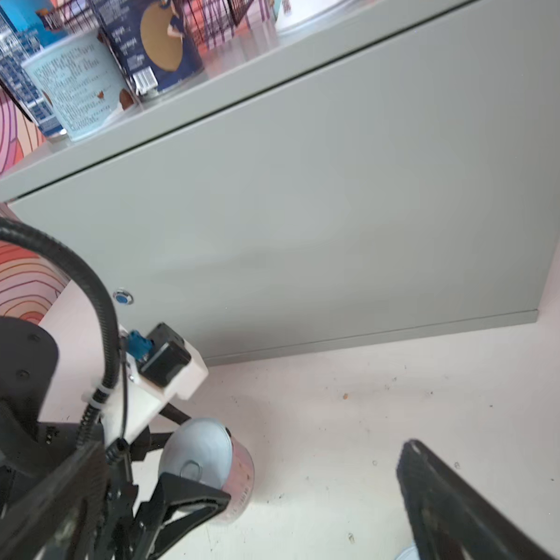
remaining gripper advance to the pink can at <206, 456>: 12.7 cm
wrist-cam TCP alignment to the white-teal can at <75, 71>: left 14.2 cm, up 11.4 cm
side offset from the fingertips to the pink can at <206, 456>: left 3.9 cm
